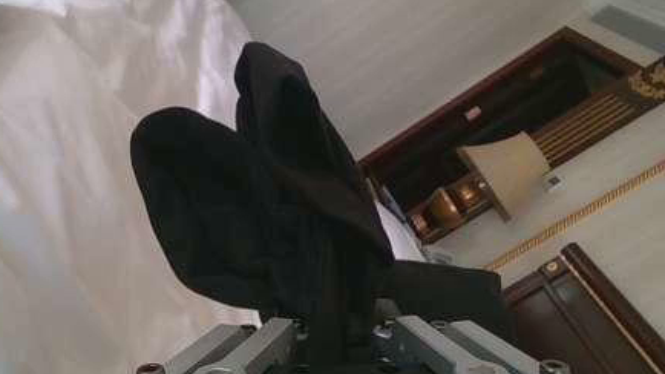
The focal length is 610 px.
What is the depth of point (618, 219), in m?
2.635
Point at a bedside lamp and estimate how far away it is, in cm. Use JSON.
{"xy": [509, 166], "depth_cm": 281.7}
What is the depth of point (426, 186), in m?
4.058
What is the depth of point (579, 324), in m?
2.372
